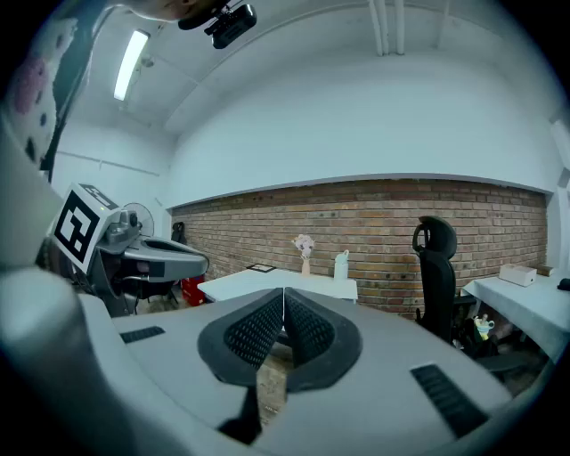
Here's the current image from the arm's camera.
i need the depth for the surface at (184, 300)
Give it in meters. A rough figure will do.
1.61 m

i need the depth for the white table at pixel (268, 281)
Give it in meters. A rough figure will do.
0.83 m

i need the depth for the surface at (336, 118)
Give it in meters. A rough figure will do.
0.76 m

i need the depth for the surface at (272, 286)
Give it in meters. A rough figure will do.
0.76 m

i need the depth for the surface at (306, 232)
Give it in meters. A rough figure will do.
1.01 m

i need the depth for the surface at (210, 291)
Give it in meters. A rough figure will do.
0.63 m

